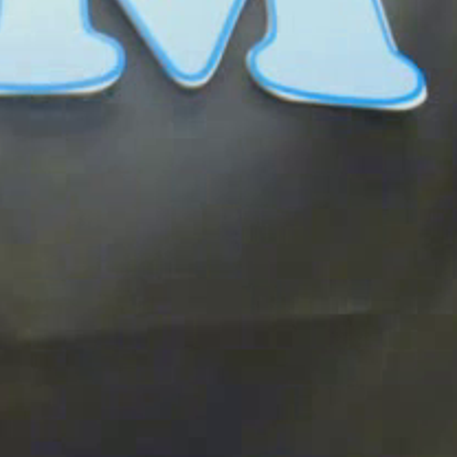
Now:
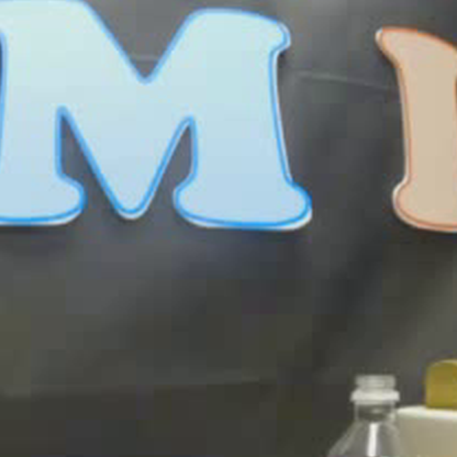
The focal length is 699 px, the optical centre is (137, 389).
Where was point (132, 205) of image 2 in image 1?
[192, 69]
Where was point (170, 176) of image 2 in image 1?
[241, 35]
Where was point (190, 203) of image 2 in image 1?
[269, 69]
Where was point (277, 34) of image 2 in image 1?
out of view
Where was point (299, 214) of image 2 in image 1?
[412, 91]
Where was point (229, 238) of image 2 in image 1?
[323, 119]
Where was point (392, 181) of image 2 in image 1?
out of view
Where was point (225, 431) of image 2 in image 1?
[327, 386]
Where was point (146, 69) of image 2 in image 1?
out of view
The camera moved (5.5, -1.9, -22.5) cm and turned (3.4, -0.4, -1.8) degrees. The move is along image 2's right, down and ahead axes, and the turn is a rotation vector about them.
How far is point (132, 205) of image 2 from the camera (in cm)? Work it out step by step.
Match in image 1: (192, 69)
Lens distortion: too large to triangulate
Estimated depth: about 73.1 cm
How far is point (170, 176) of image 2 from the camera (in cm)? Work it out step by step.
Match in image 1: (241, 35)
Lens distortion: too large to triangulate
Estimated depth: about 74.0 cm
